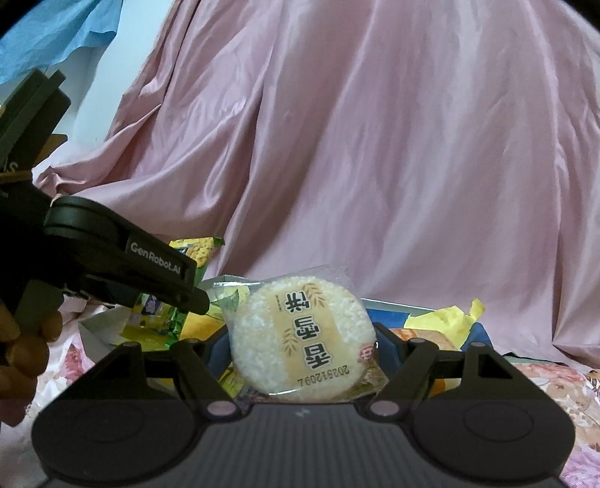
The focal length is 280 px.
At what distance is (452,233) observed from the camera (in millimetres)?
372

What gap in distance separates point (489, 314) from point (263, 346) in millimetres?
439

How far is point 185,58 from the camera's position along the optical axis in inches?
14.83

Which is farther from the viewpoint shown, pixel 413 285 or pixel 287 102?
pixel 413 285

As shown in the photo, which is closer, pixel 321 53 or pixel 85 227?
pixel 85 227

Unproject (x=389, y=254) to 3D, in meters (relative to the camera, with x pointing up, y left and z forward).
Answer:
(0.008, -0.129, 0.406)

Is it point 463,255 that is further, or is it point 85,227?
point 463,255

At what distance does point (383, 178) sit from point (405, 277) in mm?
157

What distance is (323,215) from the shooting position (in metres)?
0.457

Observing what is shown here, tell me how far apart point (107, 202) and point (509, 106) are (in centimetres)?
59.1

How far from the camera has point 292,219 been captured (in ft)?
1.563

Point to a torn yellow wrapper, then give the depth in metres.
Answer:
(446, 319), 0.290 metres

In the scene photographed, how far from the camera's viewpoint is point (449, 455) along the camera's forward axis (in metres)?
0.037

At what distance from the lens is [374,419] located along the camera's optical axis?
0.053m

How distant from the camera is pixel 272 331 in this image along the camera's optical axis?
114mm

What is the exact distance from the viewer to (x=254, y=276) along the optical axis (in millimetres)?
476

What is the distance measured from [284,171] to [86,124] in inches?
43.95

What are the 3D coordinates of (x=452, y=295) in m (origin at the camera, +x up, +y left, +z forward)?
(-0.058, -0.239, 0.401)
